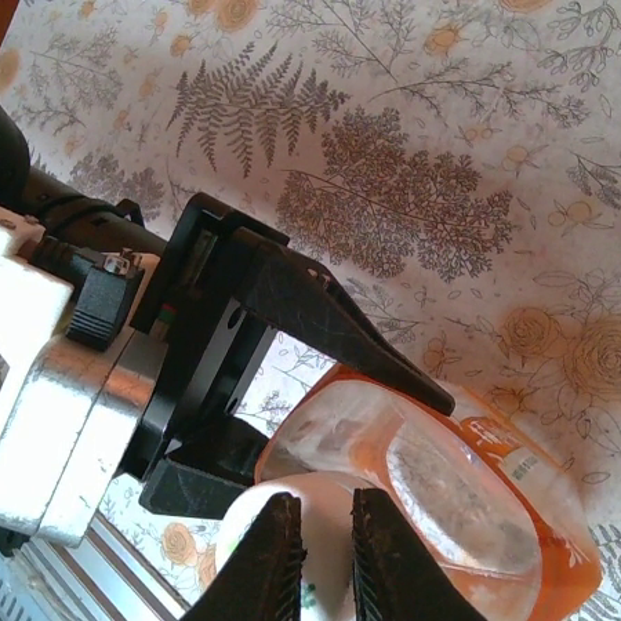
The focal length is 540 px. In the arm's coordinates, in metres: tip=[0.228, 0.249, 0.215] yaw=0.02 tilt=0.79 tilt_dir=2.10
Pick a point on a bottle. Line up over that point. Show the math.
Bottle: at (489, 503)
Where the gripper would land: (332, 515)
Error right in the image: about 0.016 m
Error up in the image: about -0.003 m
Image right, in the arm's axes = (cos(yaw), sin(yaw)) = (cos(0.02), sin(0.02)) = (1.000, 0.020)
Image up, in the arm's axes = (-sin(yaw), cos(yaw)) = (-0.020, 1.000)
Move = error right * image right + error up * image up = 0.016 * (1.000, 0.020) + (-0.003) * (-0.020, 1.000) = (0.016, -0.003) m
New position = tip + move = (0.228, 0.249) + (0.016, -0.003) = (0.244, 0.246) m
Distance to move = sqrt(0.016^2 + (-0.003)^2) = 0.016 m
Lined up before the move (within 0.02 m)? 0.016 < 0.02, so yes
